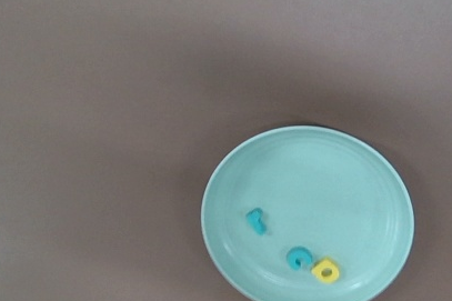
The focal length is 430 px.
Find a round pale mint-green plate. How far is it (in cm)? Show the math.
Position in the image: (330, 194)
Edge pixels: (201, 221), (413, 221)
Apparent size = 413 - 201 = 212 px
Physical size ≈ 19.7 cm
Depth = focal length · physical size / apparent size = 430 · 19.7 / 212 = 40.0 cm
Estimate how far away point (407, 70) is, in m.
0.354
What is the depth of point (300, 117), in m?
0.383
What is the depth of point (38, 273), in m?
0.504
